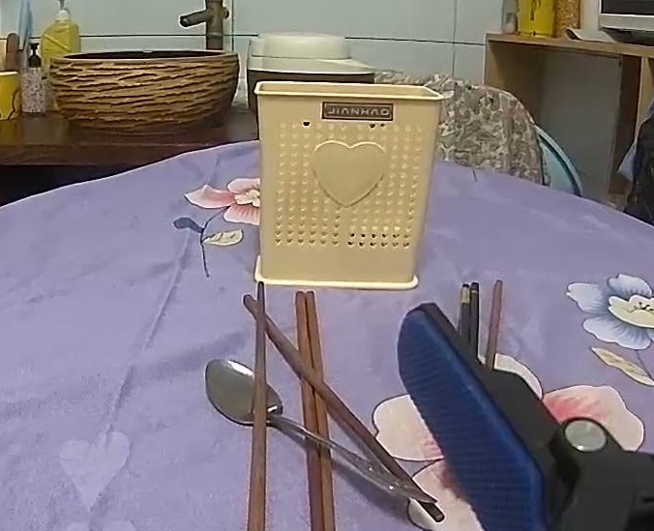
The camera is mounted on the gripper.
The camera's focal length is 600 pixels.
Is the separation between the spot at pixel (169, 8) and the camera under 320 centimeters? Yes
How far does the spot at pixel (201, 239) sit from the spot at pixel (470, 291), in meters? 0.248 meters
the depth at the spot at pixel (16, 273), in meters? 0.438 meters
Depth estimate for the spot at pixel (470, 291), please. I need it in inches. 18.8 inches
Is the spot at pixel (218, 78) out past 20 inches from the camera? Yes
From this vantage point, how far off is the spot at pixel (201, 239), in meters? 0.544 meters
